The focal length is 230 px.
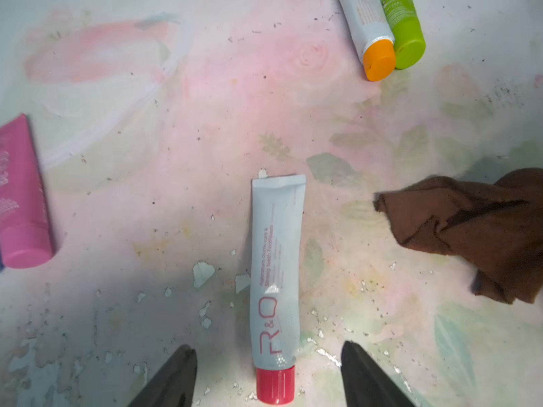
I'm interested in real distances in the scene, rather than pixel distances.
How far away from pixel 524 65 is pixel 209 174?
34.7 cm

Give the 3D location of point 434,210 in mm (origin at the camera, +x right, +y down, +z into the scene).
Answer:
(142, 6, 201)

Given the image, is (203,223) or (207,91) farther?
(207,91)

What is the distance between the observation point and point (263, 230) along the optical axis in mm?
200

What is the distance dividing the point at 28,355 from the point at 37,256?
2.86 inches

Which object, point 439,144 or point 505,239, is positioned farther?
point 439,144

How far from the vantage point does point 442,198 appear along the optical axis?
20.1cm

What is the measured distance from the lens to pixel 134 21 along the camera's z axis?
0.896ft

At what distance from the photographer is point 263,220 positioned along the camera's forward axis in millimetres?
201

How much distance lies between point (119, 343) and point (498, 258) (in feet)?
0.987

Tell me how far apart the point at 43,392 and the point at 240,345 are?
153 mm

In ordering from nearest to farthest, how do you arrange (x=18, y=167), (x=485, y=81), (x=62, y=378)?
(x=62, y=378)
(x=18, y=167)
(x=485, y=81)

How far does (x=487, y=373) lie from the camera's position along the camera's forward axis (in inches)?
6.65

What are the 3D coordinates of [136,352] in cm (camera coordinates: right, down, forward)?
(-10.6, 11.0, 17.2)

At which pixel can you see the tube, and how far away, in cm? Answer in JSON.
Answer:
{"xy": [275, 253], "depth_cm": 19.4}

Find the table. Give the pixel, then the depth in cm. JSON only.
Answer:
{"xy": [126, 197], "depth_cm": 21.0}

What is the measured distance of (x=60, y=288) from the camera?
186 mm

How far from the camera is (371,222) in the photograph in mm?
203

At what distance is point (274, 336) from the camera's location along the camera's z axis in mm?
164
